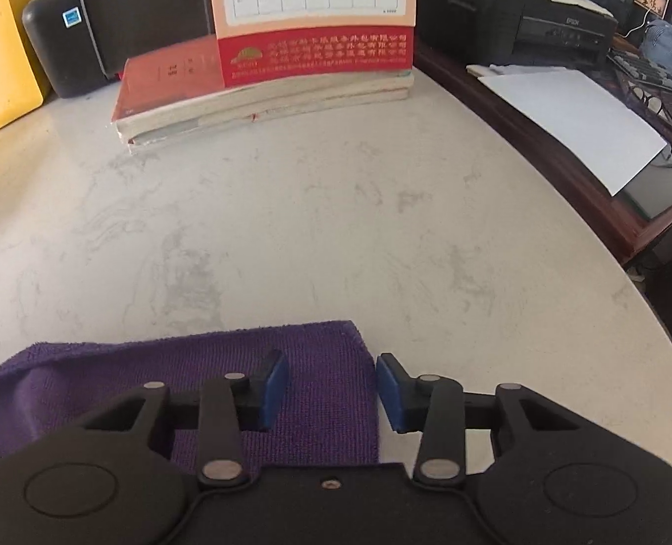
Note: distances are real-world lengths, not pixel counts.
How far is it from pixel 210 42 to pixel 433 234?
329mm

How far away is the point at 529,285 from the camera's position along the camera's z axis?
200mm

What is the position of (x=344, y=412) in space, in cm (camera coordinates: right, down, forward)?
(0.4, 6.1, 15.2)

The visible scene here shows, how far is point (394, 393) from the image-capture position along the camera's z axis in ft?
0.341

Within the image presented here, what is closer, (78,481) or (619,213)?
(78,481)

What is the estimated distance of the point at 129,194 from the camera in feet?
0.790

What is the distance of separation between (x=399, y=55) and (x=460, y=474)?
1.050 feet

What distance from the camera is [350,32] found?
0.257 meters

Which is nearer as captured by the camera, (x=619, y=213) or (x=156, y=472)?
(x=156, y=472)

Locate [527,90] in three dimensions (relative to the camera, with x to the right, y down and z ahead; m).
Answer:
(0.243, -0.232, 0.382)

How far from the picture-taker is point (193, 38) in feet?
1.168

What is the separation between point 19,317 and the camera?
0.581 ft

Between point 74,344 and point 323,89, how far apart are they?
26.8 cm

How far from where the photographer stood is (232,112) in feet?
0.904

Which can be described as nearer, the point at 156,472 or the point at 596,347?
the point at 156,472

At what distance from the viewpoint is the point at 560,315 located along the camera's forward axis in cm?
18.8

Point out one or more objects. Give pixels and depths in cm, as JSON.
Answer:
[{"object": "red-based desk calendar", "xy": [314, 10], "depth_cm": 23.8}]

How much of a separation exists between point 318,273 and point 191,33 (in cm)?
36.1
